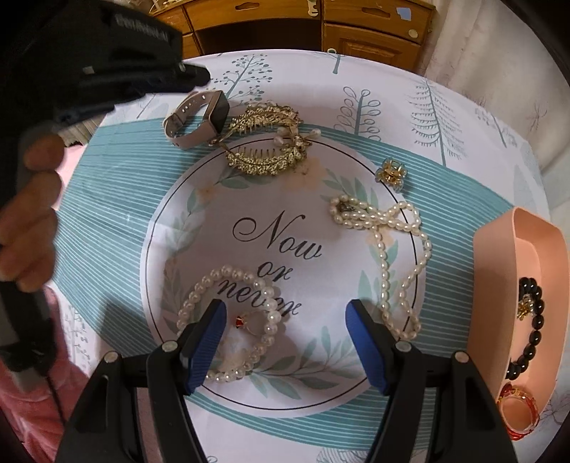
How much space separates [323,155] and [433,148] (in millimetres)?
103

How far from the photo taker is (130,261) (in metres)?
0.147

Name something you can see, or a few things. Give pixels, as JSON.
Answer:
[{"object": "pearl necklace", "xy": [392, 249]}, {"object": "red-and-gold ring", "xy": [517, 410]}, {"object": "pearl bracelet", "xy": [227, 317]}, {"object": "small red-stoned ring", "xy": [245, 322]}]

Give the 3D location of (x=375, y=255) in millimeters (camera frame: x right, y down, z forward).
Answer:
(56, 6, 130)

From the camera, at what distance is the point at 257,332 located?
12.6cm

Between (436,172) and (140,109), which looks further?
(140,109)

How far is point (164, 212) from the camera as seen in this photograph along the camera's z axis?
15.4cm

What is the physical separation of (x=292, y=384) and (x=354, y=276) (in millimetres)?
78

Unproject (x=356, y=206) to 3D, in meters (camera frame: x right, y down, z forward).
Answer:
(0.046, -0.026, 0.139)

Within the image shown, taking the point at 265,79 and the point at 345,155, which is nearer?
the point at 345,155

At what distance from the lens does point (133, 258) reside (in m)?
0.148

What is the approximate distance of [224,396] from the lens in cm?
11.7

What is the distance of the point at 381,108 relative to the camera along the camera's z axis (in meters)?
0.159

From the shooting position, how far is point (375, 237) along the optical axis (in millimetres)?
133

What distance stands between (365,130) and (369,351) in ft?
0.527

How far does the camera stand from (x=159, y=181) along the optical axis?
162 millimetres

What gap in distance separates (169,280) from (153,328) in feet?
0.132
